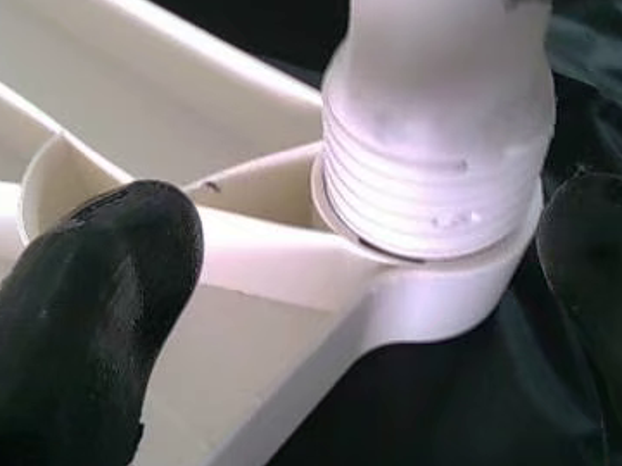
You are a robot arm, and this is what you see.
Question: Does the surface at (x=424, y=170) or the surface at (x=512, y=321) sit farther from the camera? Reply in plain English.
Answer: Between the surface at (x=424, y=170) and the surface at (x=512, y=321), the one lying at greater depth is the surface at (x=512, y=321).

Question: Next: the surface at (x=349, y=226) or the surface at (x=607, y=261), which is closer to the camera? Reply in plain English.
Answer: Looking at the surface at (x=349, y=226) and the surface at (x=607, y=261), what sits nearer the lens is the surface at (x=607, y=261).

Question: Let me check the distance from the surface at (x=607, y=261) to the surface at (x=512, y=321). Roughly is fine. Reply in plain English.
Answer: Taking depth into account, the surface at (x=607, y=261) and the surface at (x=512, y=321) are 10 cm apart.

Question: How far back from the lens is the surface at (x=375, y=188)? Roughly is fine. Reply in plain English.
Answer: From the viewpoint of this photo, the surface at (x=375, y=188) is 15 cm away.

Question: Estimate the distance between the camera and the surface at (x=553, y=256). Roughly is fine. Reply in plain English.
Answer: Relative to the camera, the surface at (x=553, y=256) sits at a depth of 10 cm.

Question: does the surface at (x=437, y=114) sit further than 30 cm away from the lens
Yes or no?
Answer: no

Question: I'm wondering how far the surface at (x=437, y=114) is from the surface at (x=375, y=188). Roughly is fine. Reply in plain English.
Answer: As the crow flies, the surface at (x=375, y=188) to the surface at (x=437, y=114) is 2 cm.

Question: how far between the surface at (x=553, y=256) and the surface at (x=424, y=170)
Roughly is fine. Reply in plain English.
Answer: Taking depth into account, the surface at (x=553, y=256) and the surface at (x=424, y=170) are 5 cm apart.

